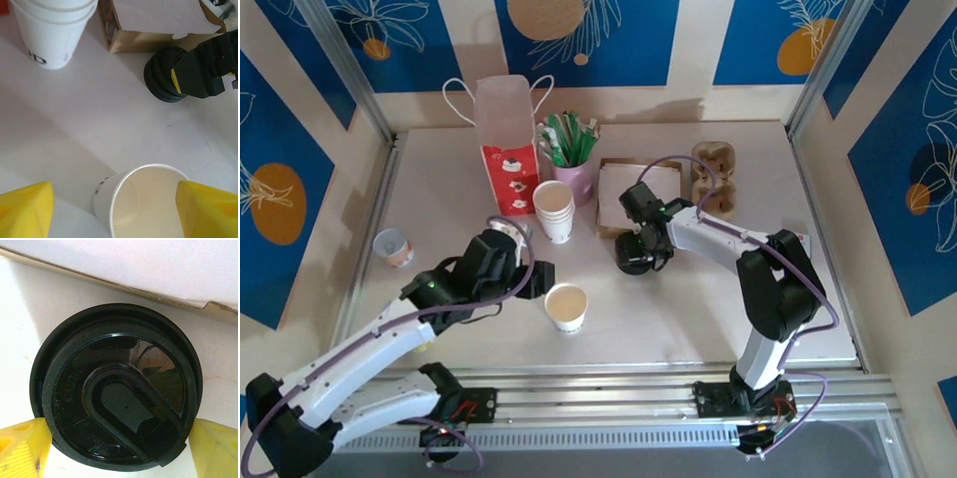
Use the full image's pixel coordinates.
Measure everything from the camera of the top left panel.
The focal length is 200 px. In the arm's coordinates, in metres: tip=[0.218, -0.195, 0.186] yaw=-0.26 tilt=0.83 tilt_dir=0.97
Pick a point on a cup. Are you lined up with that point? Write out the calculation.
Cup: at (143, 203)
Going straight down, the gripper lands at: (68, 186)
Offset right in the picture ≈ 0.102 m
Offset up in the picture ≈ -0.025 m
Picture right, in the arm's axes = (cos(yaw), sin(yaw)) = (cos(-0.26), sin(-0.26)) = (0.966, -0.257)
Picture up, in the arm's axes = (-sin(yaw), cos(yaw)) = (0.257, 0.966)
Move = offset right × picture right + offset up × picture up = 0.102 × (0.966, -0.257) + (-0.025) × (0.257, 0.966) = (0.092, -0.050) m
Goal = tip + move = (0.218, -0.195) + (0.092, -0.050) = (0.310, -0.245) m
Length of the move = √(0.092² + (-0.050)²) = 0.105 m
Lined up (within 0.02 m)? 0.105 ≥ 0.02, so no
